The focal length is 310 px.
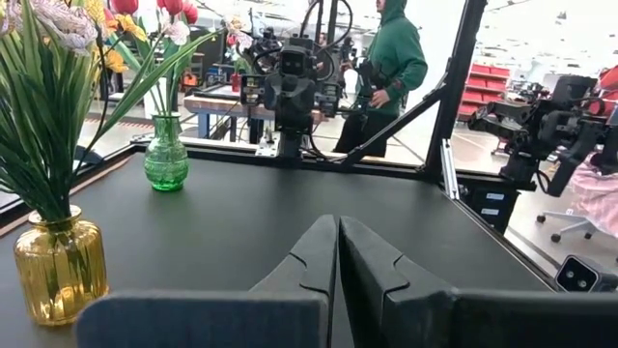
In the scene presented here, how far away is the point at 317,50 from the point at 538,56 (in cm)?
431.0

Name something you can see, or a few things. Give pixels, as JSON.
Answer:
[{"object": "green hoodie", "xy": [391, 58]}]

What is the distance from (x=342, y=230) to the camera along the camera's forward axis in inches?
3.60

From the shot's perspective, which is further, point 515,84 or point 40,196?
point 515,84

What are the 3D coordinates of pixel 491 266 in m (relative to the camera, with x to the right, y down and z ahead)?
(0.260, 0.129, 0.448)

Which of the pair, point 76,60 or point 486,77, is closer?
point 76,60

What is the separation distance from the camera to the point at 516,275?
433mm

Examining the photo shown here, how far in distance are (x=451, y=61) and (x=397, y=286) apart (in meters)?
0.775

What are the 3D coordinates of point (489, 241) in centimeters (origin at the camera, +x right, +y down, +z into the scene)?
(29.9, 10.8, 52.2)

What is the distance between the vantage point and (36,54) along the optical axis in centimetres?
18.9

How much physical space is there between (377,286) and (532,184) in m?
0.954

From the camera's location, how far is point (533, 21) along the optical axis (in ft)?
12.077

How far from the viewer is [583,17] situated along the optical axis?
3582 mm

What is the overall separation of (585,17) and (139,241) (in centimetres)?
501.7

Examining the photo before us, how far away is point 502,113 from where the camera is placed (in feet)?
2.963

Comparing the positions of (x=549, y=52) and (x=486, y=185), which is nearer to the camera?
(x=486, y=185)

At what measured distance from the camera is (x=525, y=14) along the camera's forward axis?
144.78 inches

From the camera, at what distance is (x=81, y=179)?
56.6 centimetres
